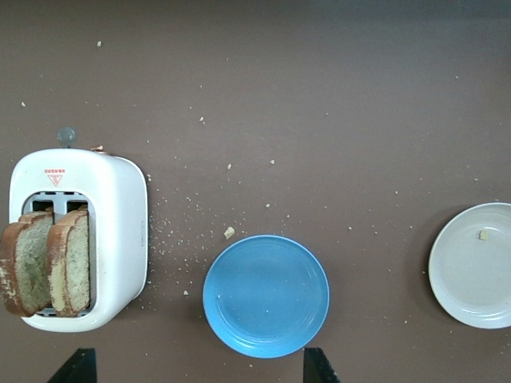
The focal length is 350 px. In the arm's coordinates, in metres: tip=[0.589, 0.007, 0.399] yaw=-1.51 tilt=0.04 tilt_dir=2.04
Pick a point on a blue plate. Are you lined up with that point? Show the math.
Blue plate: pixel (265, 286)
Where the gripper would land: (226, 234)
Gap right in the picture ≈ 0.062 m
Gap up in the picture ≈ -0.084 m
Picture right, in the arm's axes = (cos(yaw), sin(yaw)) = (cos(-1.51), sin(-1.51)) = (0.061, -0.998)
Picture up, in the arm's axes = (-sin(yaw), cos(yaw)) = (0.998, 0.061)
Move = gap right · picture right + gap up · picture up = 0.062 · (0.061, -0.998) + (-0.084) · (0.998, 0.061) = (-0.080, -0.067) m
New position = tip + move = (0.589, 0.007) + (-0.080, -0.067) = (0.509, -0.060) m
Distance to move = √((-0.080)² + (-0.067)²) = 0.104 m
Lined up (within 0.02 m)? 0.104 ≥ 0.02, so no
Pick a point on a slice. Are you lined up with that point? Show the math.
Slice: pixel (21, 263)
Where the gripper would land: (226, 234)
Gap right in the picture ≈ -0.200 m
Gap up in the picture ≈ 0.004 m
Picture right, in the arm's axes = (cos(yaw), sin(yaw)) = (cos(-1.51), sin(-1.51)) = (0.061, -0.998)
Picture up, in the arm's axes = (-sin(yaw), cos(yaw)) = (0.998, 0.061)
Move = gap right · picture right + gap up · picture up = -0.200 · (0.061, -0.998) + 0.004 · (0.998, 0.061) = (-0.008, 0.200) m
New position = tip + move = (0.589, 0.007) + (-0.008, 0.200) = (0.581, 0.207) m
Distance to move = √((-0.008)² + 0.200²) = 0.200 m
Lined up (within 0.02 m)? 0.200 ≥ 0.02, so no
